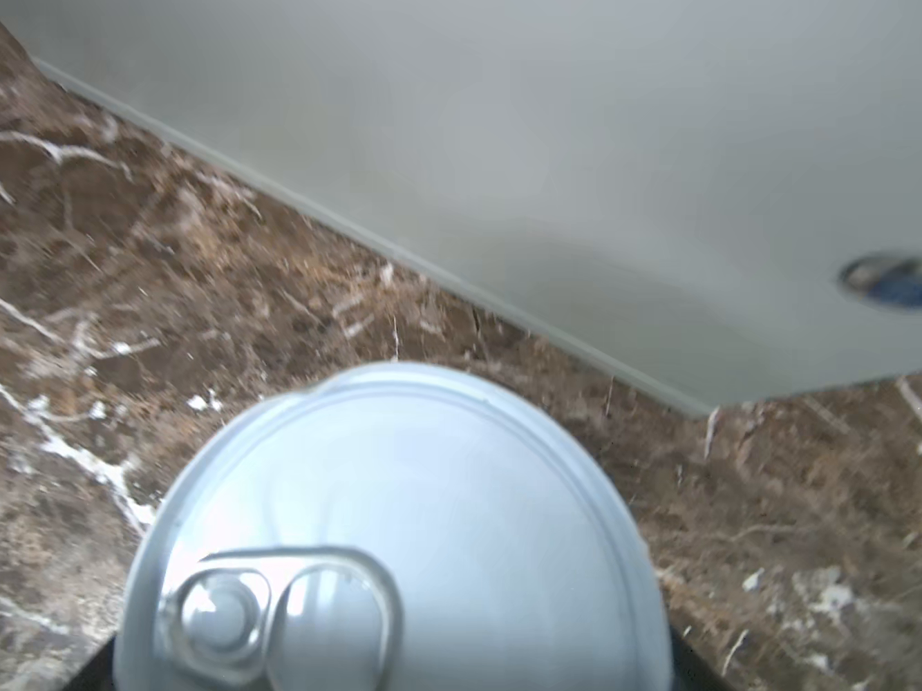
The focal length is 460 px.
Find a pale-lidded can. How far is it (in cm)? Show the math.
Location: (391, 569)
Opposite edges: (139, 548), (646, 548)
Span in pixels = 646 - 139 = 507 px
Physical span ≈ 7.0 cm
Depth = focal length × physical span / span in pixels = 460 × 7.0 / 507 = 6.4 cm
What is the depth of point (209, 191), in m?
0.341
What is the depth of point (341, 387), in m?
0.068
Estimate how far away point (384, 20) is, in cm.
15.5
